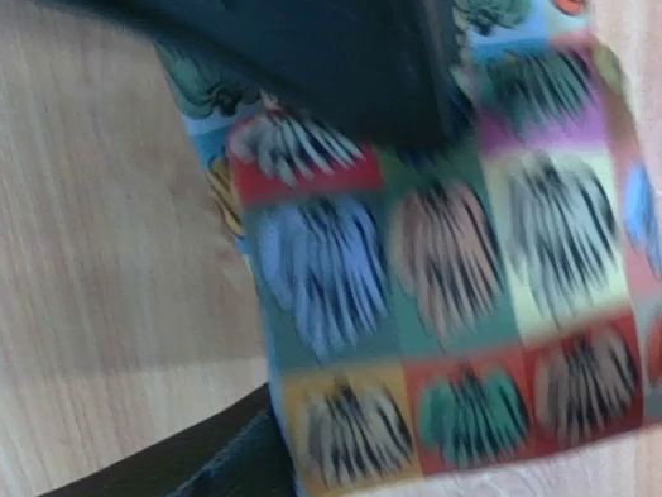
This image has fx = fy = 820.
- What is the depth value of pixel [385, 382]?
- 10.8 centimetres.
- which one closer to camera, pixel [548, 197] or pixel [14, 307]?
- Pixel [548, 197].
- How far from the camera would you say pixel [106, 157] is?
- 15.3 centimetres.
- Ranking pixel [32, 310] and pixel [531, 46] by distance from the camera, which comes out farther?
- Pixel [32, 310].
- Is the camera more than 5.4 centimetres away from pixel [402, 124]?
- Yes.
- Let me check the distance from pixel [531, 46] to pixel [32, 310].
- 10.3 centimetres.
